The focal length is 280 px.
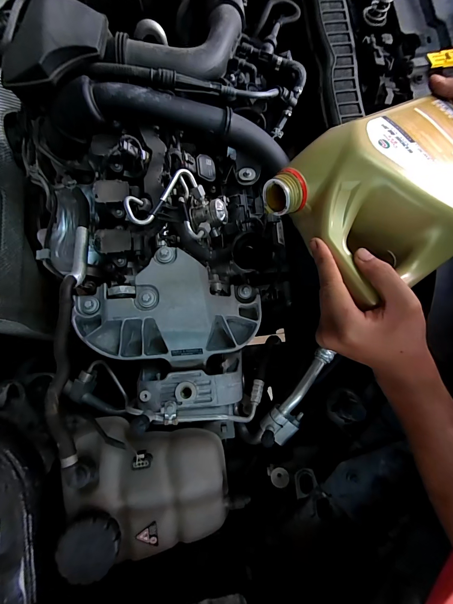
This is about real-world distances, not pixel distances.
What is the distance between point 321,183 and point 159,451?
14.56 inches

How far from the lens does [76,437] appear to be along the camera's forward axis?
1.214 ft

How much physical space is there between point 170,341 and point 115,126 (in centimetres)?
39.2

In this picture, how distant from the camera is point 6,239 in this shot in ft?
1.90

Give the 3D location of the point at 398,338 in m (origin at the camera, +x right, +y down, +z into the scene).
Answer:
(0.151, 0.032, 0.250)

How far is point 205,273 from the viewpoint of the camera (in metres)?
0.43

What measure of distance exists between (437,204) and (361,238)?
0.233ft

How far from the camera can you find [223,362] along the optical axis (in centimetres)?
48.4

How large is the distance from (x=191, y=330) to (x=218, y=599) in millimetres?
299

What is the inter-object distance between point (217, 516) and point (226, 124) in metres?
0.58

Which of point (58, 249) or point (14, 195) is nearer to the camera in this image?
point (58, 249)

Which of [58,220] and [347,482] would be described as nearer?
[347,482]

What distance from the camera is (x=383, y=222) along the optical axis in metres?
0.28

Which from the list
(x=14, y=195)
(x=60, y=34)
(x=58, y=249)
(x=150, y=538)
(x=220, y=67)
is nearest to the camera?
(x=150, y=538)

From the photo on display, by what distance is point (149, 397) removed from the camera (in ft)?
1.33

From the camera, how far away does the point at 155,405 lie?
0.40 m

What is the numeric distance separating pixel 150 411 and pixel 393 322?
0.32 metres

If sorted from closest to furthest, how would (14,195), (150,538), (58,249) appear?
(150,538) < (58,249) < (14,195)

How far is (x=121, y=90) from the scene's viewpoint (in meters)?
0.41

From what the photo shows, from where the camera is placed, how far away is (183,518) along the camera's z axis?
0.35 m

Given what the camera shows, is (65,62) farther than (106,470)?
Yes

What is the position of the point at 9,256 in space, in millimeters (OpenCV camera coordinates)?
(-443, -92, 581)

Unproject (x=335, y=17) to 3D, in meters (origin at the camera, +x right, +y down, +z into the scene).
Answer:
(0.198, -0.518, 0.519)
